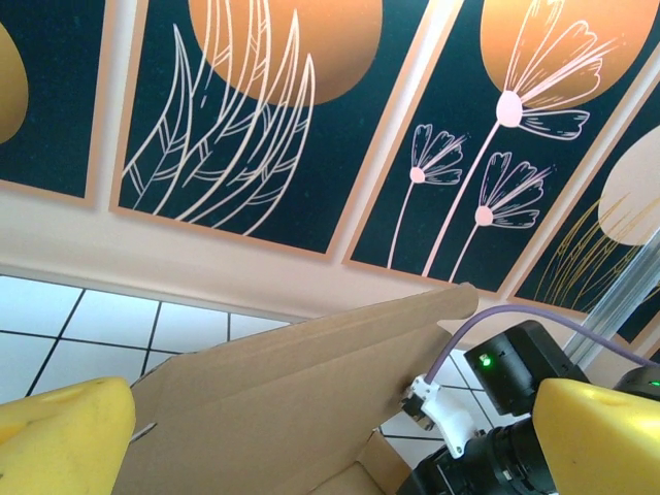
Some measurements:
Prompt: How far is it from point 325,213 over to point 631,122, in centimetres? Round it. Tell me briefly.
Response: 51 centimetres or so.

Prompt: Estimate the distance that separates point 184,211 and point 634,23. (Unit: centimetres) Round it. Tell me briefly.
Response: 68 centimetres or so.

Prompt: What distance separates point 213,112 from the camera, in centimetres? Round it. Tell me briefly.
Response: Maybe 52 centimetres.

Prompt: what depth is point 634,23 at
(Unit: centimetres) Round it. Tell me briefly.
Response: 56 centimetres or so.

Prompt: How much is the distance from point 213,112 to point 361,223, in centimetres? Round it. Tell me briefly.
Response: Straight line: 27 centimetres.

Prompt: How much distance separates the camera from point 631,122, in centimetres? Round it. Answer in a sentence.
Response: I'd say 64 centimetres.

